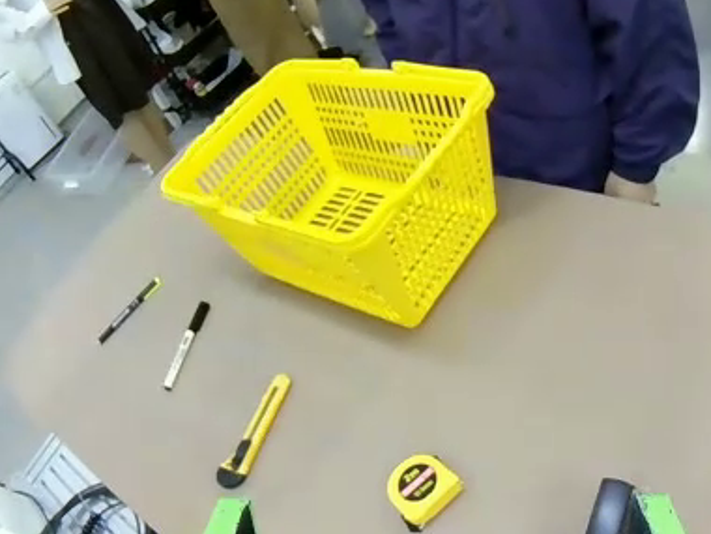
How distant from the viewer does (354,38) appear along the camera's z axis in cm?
327.5

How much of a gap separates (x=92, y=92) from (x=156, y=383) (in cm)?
174.8

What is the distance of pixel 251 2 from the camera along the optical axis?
2.146 metres

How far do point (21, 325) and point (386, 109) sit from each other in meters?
2.550

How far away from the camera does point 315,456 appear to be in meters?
0.696

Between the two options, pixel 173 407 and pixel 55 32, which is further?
pixel 55 32

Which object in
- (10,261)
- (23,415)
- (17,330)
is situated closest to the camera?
(23,415)

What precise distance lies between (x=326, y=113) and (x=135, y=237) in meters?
0.441

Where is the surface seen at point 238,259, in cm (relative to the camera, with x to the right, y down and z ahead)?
(-16.9, -1.1, 97.5)

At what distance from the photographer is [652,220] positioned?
71.6 centimetres

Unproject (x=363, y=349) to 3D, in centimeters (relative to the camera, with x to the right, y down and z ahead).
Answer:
(0.9, 9.3, 76.4)

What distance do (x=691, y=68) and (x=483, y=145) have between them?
1.242 ft

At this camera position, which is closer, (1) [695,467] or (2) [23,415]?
(1) [695,467]

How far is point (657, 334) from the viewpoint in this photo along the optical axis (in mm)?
622

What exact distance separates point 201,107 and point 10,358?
8.163ft

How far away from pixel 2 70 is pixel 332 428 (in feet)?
12.829

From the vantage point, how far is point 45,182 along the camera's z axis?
367.8cm

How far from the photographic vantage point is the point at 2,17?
1893 mm

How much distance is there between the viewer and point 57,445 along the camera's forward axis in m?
1.099

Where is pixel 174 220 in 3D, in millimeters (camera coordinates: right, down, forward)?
(-305, -80, 1124)

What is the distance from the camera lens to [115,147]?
3.223 meters

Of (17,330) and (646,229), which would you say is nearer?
(646,229)

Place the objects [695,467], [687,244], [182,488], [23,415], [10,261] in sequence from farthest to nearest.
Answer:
[10,261]
[23,415]
[182,488]
[687,244]
[695,467]
